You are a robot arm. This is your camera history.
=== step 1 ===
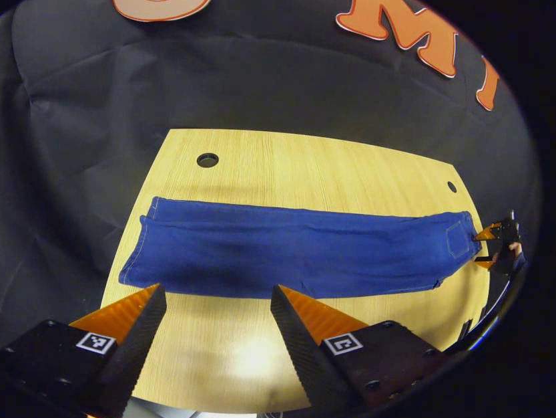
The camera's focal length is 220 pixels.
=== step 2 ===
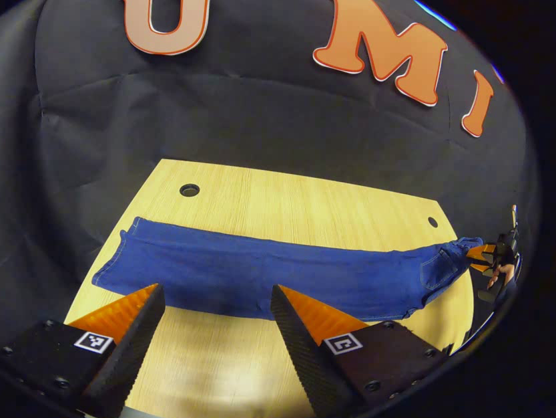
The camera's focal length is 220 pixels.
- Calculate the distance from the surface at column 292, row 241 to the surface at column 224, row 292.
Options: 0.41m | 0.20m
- 0.20m
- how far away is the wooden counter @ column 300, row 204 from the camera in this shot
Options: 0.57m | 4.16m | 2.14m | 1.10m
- 0.57m
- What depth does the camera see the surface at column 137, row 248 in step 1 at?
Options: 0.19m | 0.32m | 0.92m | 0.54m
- 0.32m
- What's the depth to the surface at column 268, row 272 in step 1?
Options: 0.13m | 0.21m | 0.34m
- 0.34m
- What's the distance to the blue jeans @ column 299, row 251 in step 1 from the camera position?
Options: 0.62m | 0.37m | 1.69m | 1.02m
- 0.37m
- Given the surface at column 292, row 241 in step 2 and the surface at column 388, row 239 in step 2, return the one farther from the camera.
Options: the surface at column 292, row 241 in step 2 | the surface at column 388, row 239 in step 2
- the surface at column 388, row 239 in step 2
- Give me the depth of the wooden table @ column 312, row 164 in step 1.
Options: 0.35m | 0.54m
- 0.54m
